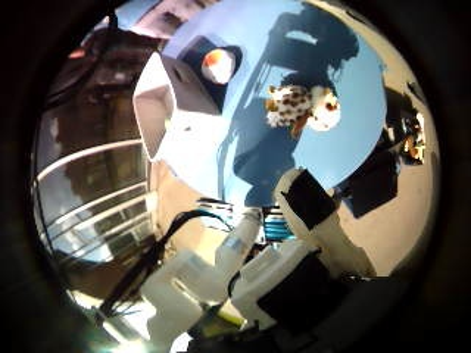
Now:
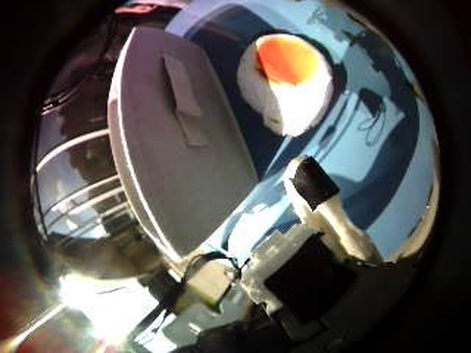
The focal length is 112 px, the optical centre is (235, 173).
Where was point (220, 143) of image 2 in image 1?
[197, 93]
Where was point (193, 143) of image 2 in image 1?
[186, 87]
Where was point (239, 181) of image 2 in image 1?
[206, 106]
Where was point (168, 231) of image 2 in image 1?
[176, 96]
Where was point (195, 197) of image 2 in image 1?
[185, 97]
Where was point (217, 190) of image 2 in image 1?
[194, 101]
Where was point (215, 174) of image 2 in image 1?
[194, 98]
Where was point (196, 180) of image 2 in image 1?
[186, 95]
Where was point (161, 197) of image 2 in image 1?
[176, 90]
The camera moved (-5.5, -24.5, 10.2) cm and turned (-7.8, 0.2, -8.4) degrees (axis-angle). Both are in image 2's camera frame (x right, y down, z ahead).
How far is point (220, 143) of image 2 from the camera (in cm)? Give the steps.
Same point in image 1: (197, 93)
Lens distortion: too large to triangulate
Depth ≈ 13.0 cm
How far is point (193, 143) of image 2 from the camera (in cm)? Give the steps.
Same point in image 1: (186, 87)
Lens distortion: too large to triangulate
Depth ≈ 9.5 cm
